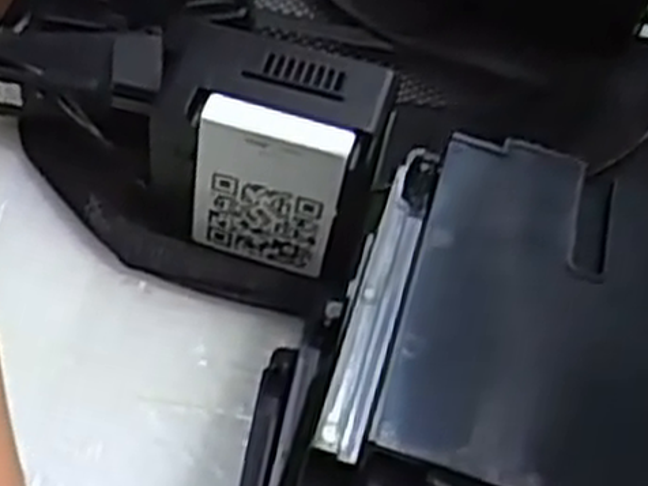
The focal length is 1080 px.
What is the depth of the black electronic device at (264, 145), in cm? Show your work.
Endpoints: (148, 120), (371, 178)
Physical size ≈ 8.3 cm
Apparent size = √((371 - 148)² + (178 - 120)²) = 230 px
Distance = focal length × physical size / apparent size = 1080 × 8.3 / 230 = 39.0 cm
